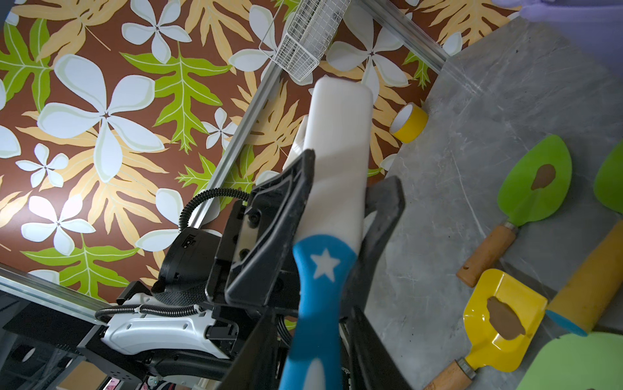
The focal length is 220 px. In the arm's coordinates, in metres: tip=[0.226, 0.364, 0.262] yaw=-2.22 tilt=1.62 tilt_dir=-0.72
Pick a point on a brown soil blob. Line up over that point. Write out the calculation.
Brown soil blob: pixel (505, 321)
Going straight down, the gripper lands: below the picture
Error right in the picture ~ 0.004 m
Error up in the picture ~ 0.105 m
Picture right, in the arm's axes = (cos(yaw), sin(yaw)) = (cos(-2.22), sin(-2.22)) = (-0.605, -0.797)
Picture up, in the arm's axes = (-sin(yaw), cos(yaw)) = (0.797, -0.605)
Move = error right * picture right + error up * picture up = 0.004 * (-0.605, -0.797) + 0.105 * (0.797, -0.605) = (0.081, -0.067) m
Goal = tip + move = (0.226, 0.364) + (0.081, -0.067) = (0.307, 0.297) m
Distance to move = sqrt(0.081**2 + (-0.067)**2) = 0.105 m
Lined up before the move (within 0.02 m)? 0.105 >= 0.02, so no
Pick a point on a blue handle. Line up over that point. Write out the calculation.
Blue handle: pixel (325, 259)
Going straight down, the gripper lands: below the picture
Error right in the picture ~ 0.027 m
Error up in the picture ~ 0.002 m
Picture right, in the arm's axes = (cos(yaw), sin(yaw)) = (cos(-2.22), sin(-2.22)) = (-0.605, -0.797)
Picture up, in the arm's axes = (-sin(yaw), cos(yaw)) = (0.797, -0.605)
Move = error right * picture right + error up * picture up = 0.027 * (-0.605, -0.797) + 0.002 * (0.797, -0.605) = (-0.015, -0.023) m
Goal = tip + move = (0.226, 0.364) + (-0.015, -0.023) = (0.211, 0.341) m
Distance to move = sqrt((-0.015)**2 + (-0.023)**2) = 0.027 m
Lined up before the move (within 0.02 m)? 0.027 >= 0.02, so no
